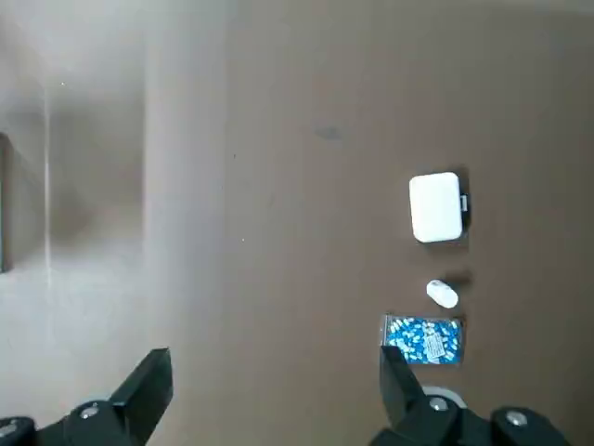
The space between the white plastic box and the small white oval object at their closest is 0.071 m.
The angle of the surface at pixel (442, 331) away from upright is 84°.
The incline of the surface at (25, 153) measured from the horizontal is 0°.
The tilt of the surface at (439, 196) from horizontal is 8°.
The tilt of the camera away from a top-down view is 6°.
